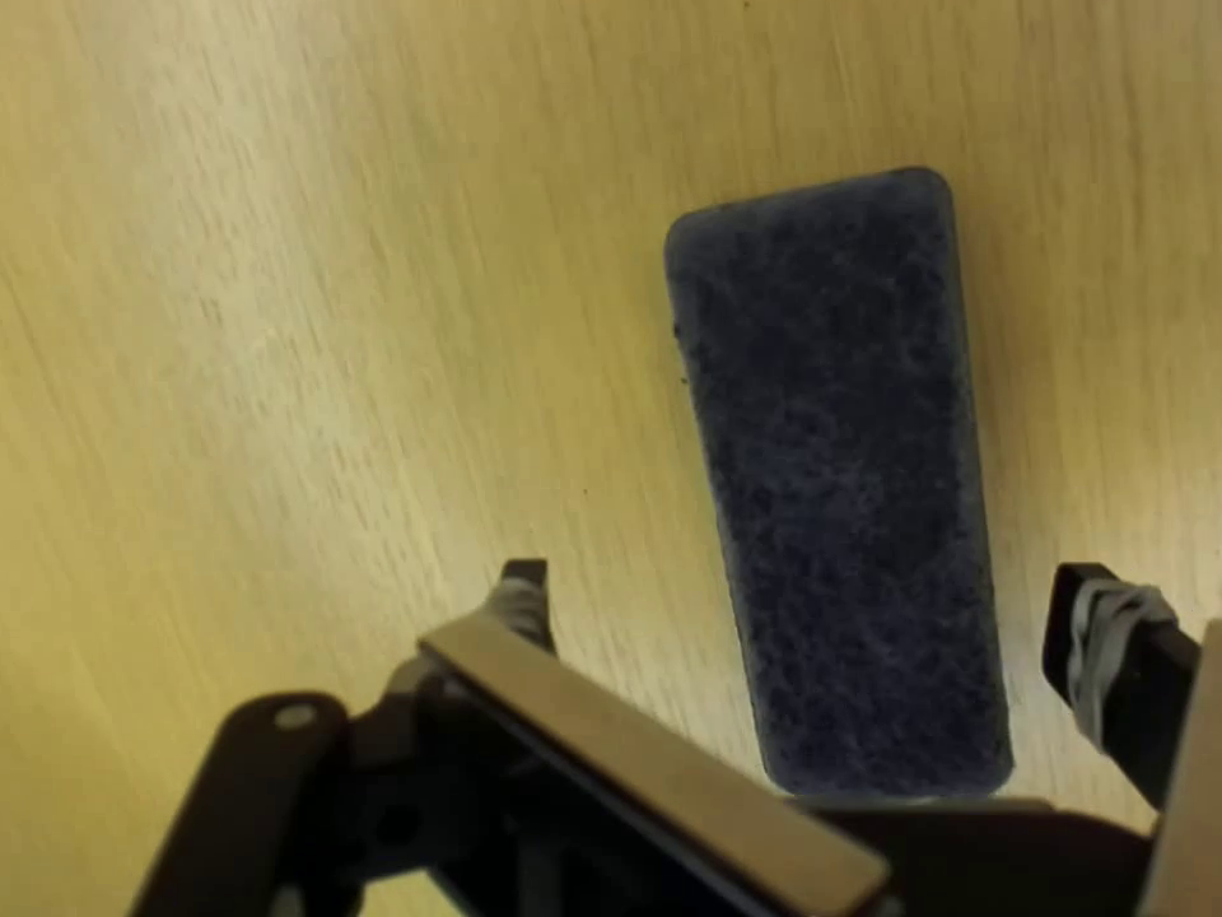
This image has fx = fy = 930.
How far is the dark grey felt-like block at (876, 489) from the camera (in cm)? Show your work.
True span ≈ 4.8 cm
Endpoints: (716, 506), (981, 478)
Apparent span = √((981 − 716)² + (506 − 478)²) = 266 px
Distance = focal length × true span / apparent span = 930 × 4.8 / 266 = 16.8 cm
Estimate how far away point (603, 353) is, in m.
0.207
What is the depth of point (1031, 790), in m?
0.218
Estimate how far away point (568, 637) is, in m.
0.233
